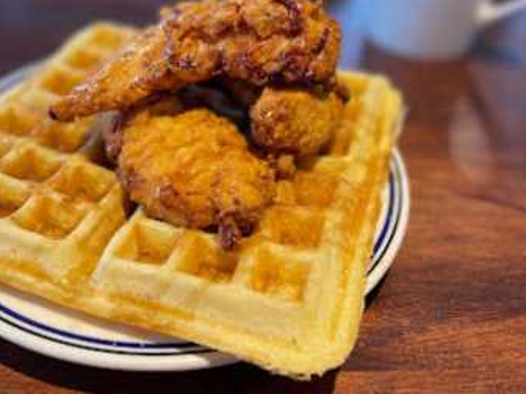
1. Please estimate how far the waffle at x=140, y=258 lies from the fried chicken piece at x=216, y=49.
~10.0 centimeters
